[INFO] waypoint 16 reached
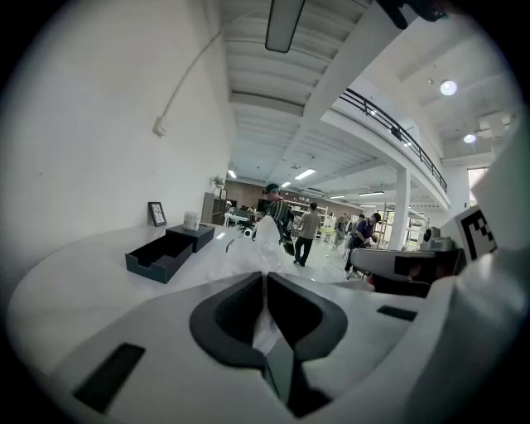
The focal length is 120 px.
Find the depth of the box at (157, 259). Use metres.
0.37 metres

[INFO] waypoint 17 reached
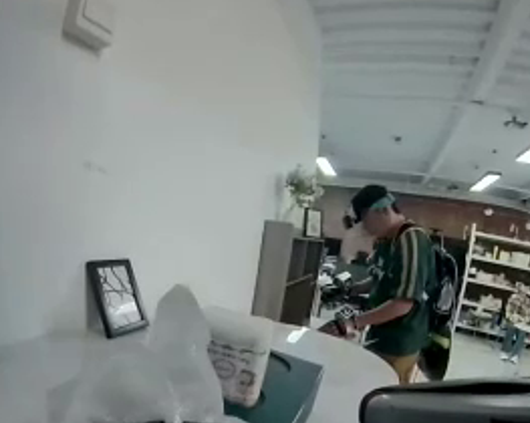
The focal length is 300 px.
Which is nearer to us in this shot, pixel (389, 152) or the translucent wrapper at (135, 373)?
the translucent wrapper at (135, 373)

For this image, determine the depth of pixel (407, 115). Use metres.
3.45 metres

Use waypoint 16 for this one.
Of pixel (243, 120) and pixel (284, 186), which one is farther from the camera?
pixel (284, 186)

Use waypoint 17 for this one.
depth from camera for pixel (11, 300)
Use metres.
0.35 metres

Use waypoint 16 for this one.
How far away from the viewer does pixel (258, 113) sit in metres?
1.82 metres

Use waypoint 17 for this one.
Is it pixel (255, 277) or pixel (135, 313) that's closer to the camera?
pixel (135, 313)

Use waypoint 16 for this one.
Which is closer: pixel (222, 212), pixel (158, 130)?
pixel (158, 130)

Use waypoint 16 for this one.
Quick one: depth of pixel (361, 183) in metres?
3.44 metres

